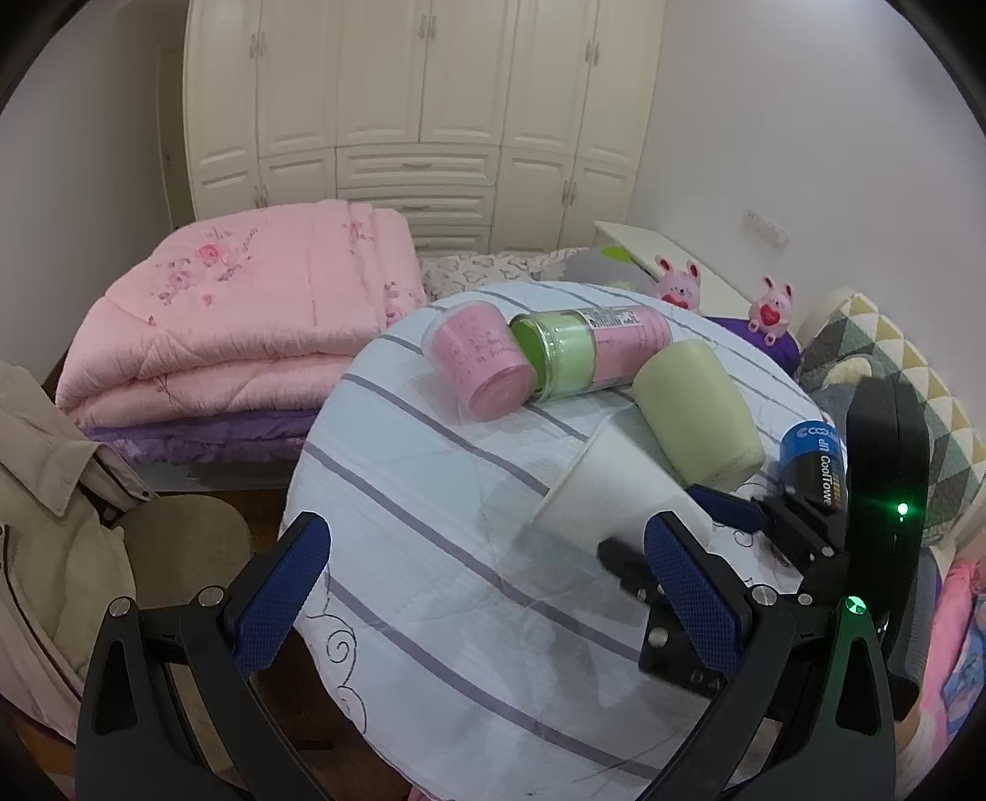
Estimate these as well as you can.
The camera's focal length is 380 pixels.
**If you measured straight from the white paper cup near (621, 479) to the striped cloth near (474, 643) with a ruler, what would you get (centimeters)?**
10.7

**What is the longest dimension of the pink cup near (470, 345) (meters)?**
0.085

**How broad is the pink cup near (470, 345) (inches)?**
2.1

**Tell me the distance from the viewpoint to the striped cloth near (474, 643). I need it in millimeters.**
161

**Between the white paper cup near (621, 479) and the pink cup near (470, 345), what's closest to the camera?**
white paper cup

